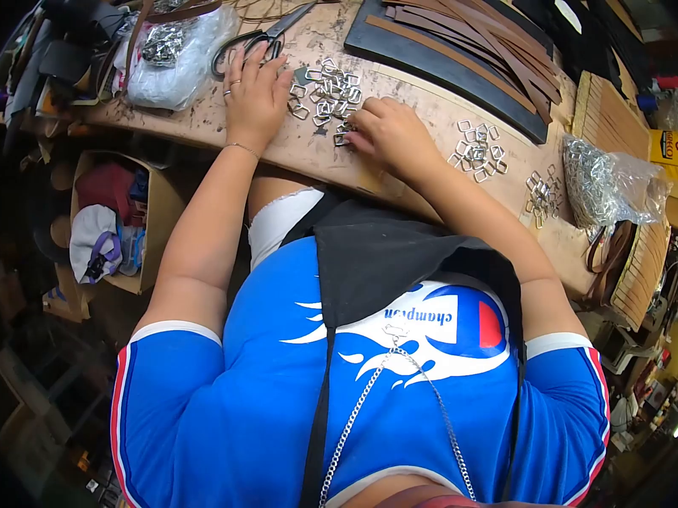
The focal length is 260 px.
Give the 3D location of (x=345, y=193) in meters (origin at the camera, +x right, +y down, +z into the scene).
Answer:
(0.009, -0.096, 0.408)

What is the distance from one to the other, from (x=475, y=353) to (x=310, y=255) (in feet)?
0.511

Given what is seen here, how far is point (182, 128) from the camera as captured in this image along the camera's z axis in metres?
0.338

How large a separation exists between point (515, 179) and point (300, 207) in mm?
382

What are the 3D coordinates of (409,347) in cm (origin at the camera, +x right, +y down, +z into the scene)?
(5.2, 7.0, 18.1)

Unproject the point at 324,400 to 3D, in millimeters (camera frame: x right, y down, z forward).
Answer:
(-9, 90, 142)

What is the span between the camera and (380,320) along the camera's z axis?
188 millimetres

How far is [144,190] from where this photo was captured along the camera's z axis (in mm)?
491

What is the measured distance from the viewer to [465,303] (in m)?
0.192

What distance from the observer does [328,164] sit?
370 mm

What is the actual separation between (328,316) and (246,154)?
0.816 ft

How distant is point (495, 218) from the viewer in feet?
0.890

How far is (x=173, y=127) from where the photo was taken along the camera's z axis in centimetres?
33.7

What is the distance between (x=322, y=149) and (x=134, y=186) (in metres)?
0.514

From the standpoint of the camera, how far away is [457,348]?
0.555 ft

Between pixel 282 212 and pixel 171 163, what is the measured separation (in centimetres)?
32.2

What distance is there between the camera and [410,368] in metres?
0.171

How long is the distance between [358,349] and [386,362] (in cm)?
2.3
